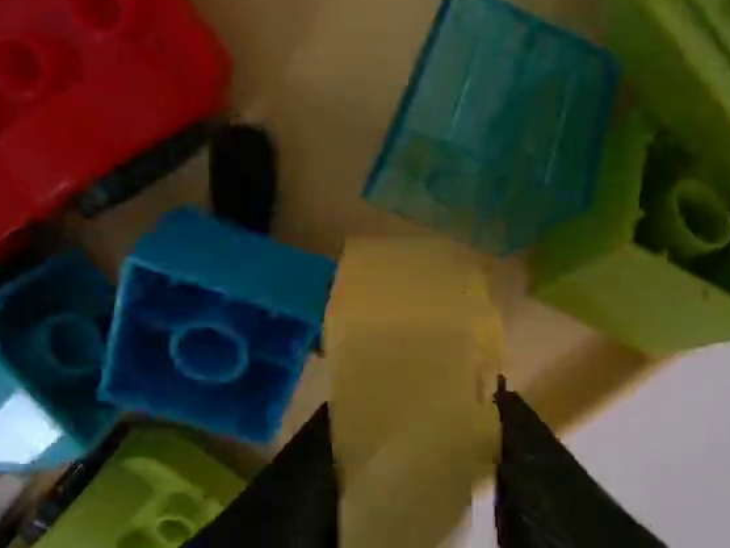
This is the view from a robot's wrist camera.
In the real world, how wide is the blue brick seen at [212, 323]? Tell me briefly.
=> About 3.3 cm across.
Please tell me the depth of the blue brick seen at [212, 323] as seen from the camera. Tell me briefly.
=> Estimated at 8.5 cm.
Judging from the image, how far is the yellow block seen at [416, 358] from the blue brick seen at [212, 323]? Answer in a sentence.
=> My estimate is 3.9 cm.
